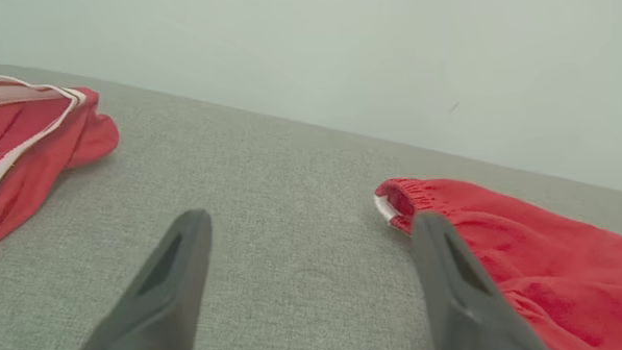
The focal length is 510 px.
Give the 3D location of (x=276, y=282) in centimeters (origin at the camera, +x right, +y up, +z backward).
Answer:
(-1.9, -5.8, -26.6)

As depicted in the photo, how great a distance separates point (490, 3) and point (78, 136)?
0.528 metres

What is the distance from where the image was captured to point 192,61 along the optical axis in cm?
64.7

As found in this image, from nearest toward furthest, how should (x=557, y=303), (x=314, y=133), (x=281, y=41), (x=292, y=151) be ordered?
(x=557, y=303) < (x=292, y=151) < (x=314, y=133) < (x=281, y=41)

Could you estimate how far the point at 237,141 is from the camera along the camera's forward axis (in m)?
0.406

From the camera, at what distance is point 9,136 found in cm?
28.9

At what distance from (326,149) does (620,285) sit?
23.7cm

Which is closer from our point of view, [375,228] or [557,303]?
[557,303]

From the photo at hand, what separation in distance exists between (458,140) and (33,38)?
1.879 feet

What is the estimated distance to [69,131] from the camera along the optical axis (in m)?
0.297

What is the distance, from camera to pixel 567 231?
0.306m

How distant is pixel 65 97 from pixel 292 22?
38.5cm

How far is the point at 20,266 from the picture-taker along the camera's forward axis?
237 mm

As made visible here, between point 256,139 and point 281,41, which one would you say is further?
point 281,41

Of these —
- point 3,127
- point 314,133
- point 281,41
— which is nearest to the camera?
point 3,127

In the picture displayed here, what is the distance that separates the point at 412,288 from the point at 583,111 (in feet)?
1.787

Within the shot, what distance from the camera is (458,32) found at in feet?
2.136

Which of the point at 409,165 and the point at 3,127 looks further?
the point at 409,165

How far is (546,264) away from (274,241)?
15.7 centimetres

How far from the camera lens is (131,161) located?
1.111 feet

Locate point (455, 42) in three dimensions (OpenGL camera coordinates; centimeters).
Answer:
(18.3, 16.8, -65.5)

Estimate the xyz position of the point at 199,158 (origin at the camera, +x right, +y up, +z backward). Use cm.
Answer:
(-8.1, 1.1, -36.3)

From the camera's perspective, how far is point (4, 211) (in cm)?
25.6
